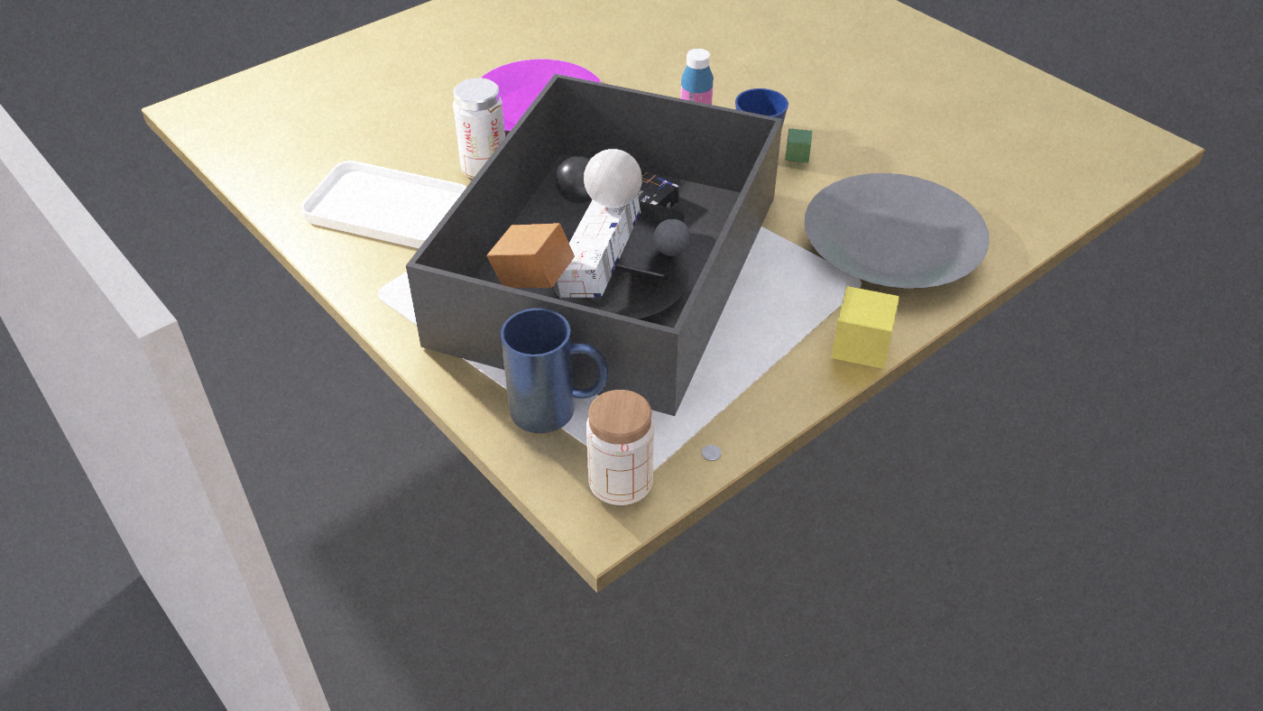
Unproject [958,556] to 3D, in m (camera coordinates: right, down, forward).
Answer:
(0.624, 0.383, 2.156)

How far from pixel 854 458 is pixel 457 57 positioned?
116.0cm

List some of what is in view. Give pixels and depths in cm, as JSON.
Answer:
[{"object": "ball", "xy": [672, 237], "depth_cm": 128.1}, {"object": "plate", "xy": [897, 230], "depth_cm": 140.7}]

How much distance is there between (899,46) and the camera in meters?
1.728

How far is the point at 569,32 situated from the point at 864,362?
31.76 inches

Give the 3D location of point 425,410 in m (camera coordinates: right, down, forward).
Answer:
(-0.224, 0.060, 1.225)

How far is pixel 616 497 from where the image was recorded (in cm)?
109.3

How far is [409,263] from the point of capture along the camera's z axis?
1181 millimetres

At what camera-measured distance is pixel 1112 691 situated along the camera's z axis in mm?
1958

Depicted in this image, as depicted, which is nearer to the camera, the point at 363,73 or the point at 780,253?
the point at 780,253

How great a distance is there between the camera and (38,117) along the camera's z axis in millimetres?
3208

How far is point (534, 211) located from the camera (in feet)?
4.697

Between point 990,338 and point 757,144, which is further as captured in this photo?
point 990,338

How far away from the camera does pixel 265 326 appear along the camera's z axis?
8.544 feet

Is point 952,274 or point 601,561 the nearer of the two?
point 601,561

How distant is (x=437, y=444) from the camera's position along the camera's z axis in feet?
7.721

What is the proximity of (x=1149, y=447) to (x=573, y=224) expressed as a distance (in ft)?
4.994

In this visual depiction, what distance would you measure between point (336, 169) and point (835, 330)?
0.687 m
